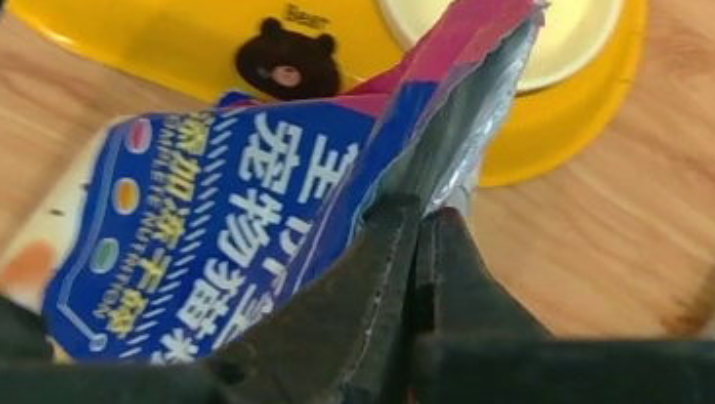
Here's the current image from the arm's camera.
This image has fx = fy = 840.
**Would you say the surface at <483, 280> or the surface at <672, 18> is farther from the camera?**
The surface at <672, 18>

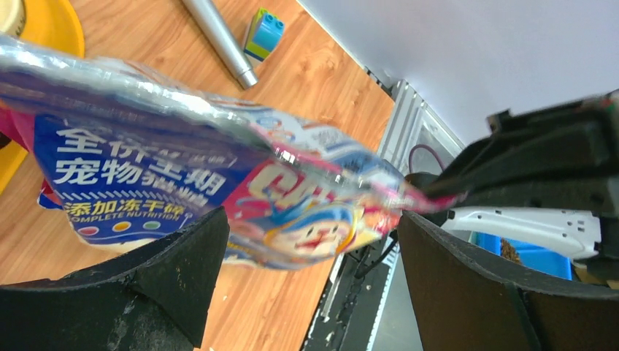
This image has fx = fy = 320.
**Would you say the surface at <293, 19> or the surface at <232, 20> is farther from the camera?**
The surface at <293, 19>

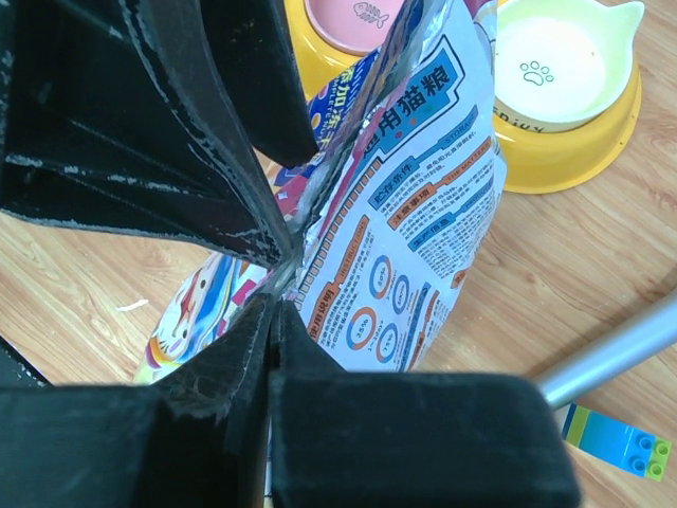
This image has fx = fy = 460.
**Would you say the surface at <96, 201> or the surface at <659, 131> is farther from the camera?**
The surface at <659, 131>

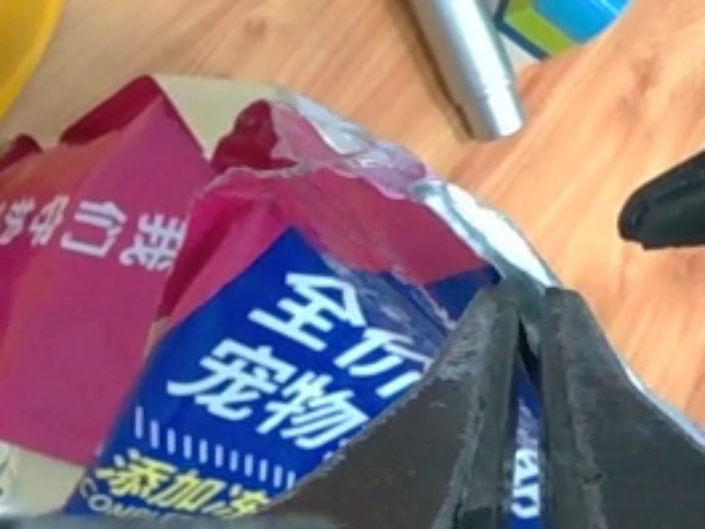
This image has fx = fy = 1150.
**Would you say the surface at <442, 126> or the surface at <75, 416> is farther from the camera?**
The surface at <442, 126>

